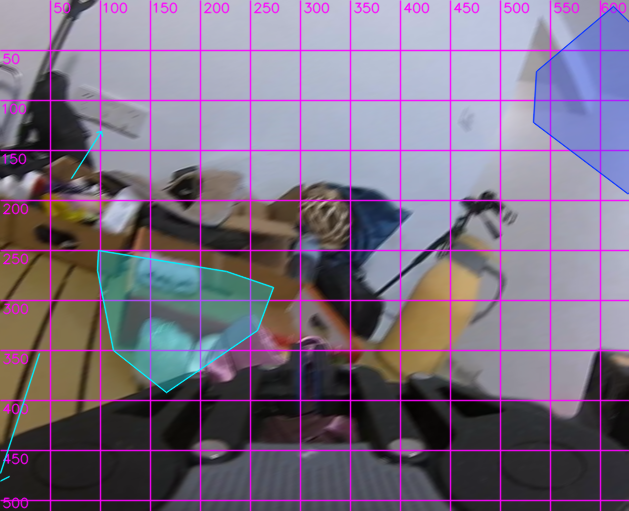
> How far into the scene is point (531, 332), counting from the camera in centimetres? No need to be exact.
182 centimetres
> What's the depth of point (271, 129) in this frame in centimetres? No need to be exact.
104 centimetres
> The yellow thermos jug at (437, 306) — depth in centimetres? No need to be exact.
61 centimetres
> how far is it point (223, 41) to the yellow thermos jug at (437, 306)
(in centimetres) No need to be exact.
95 centimetres
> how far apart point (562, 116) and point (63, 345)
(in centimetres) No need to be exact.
312 centimetres
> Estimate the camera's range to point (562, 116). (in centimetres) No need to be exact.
199 centimetres
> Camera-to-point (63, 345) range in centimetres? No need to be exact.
26 centimetres
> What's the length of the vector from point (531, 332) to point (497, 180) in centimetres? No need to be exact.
125 centimetres
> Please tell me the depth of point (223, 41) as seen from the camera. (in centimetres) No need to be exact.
86 centimetres
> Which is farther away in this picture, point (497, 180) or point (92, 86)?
Point (497, 180)
